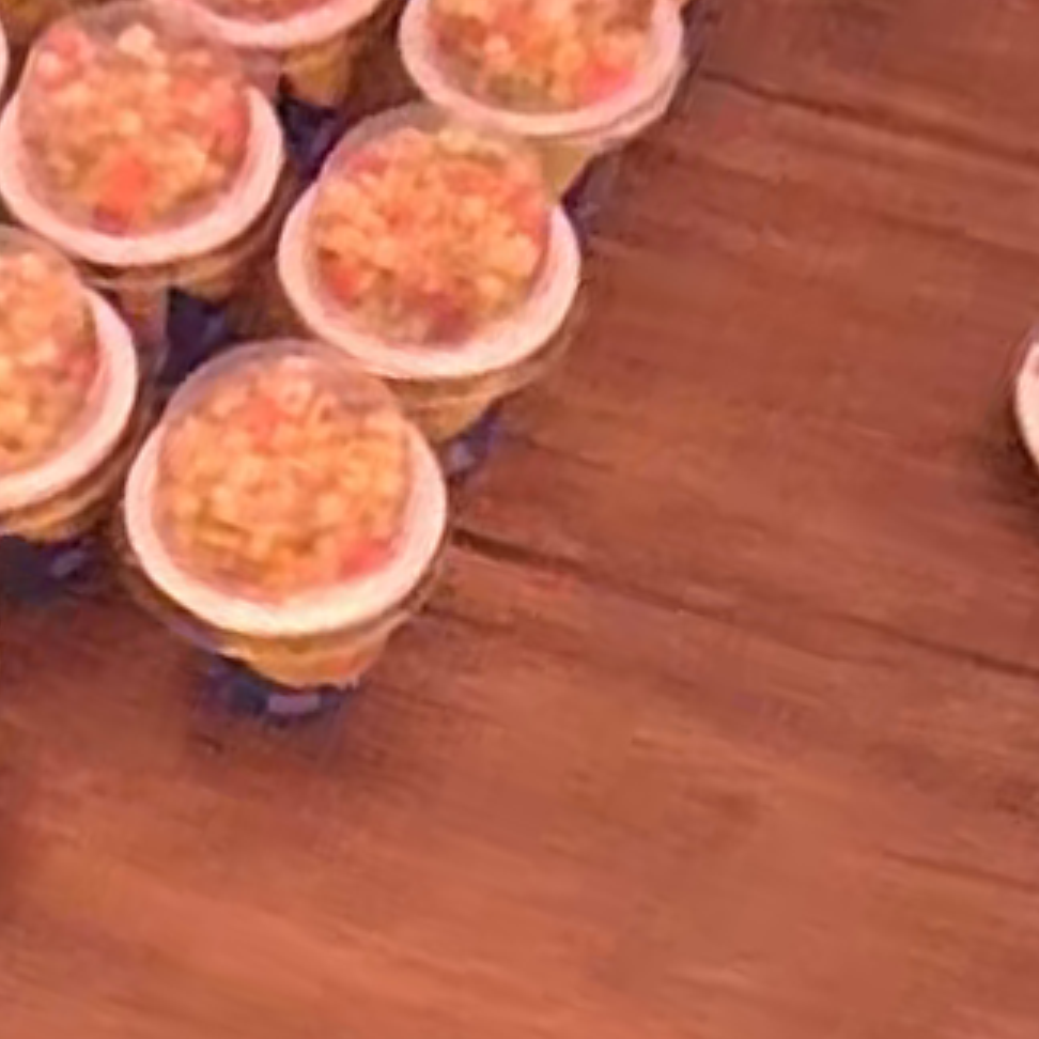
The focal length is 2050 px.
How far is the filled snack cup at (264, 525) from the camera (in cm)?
47.4
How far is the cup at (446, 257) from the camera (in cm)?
50.3
